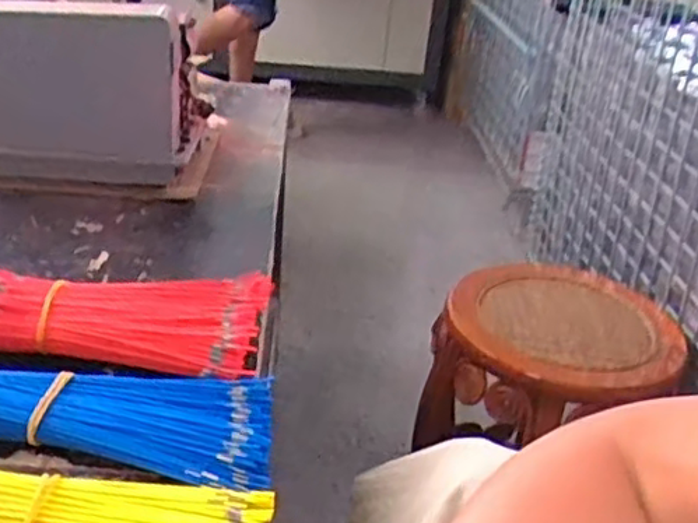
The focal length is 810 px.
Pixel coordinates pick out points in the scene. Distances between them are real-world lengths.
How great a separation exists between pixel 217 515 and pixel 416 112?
2.396m

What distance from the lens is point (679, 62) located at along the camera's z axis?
120.4 centimetres

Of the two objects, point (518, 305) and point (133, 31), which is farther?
point (518, 305)

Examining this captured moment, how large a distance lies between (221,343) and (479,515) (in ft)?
1.002

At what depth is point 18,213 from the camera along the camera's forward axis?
0.853 meters

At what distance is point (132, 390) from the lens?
1.883ft

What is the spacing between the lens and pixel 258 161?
1027 millimetres

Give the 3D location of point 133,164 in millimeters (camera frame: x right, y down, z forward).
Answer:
(-245, -111, 911)

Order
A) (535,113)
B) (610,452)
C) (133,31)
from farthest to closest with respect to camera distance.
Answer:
(535,113), (133,31), (610,452)

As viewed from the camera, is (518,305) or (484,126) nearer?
(518,305)

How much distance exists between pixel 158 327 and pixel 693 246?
0.769 m

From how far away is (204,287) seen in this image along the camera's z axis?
2.163 feet

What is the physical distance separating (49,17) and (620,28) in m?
0.965

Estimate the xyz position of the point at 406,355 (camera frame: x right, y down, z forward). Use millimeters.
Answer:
(119, 197, 1688)

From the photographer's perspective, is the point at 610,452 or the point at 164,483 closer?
the point at 610,452

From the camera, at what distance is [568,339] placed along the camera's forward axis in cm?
105.0

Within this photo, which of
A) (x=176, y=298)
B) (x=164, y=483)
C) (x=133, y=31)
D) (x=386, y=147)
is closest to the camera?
(x=164, y=483)

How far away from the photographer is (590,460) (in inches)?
15.14

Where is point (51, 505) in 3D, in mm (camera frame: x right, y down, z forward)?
(-182, 149, 487)

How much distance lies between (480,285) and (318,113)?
1.671 meters

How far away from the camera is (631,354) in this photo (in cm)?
104.5

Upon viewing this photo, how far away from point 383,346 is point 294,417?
258 millimetres

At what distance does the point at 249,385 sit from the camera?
0.587 m
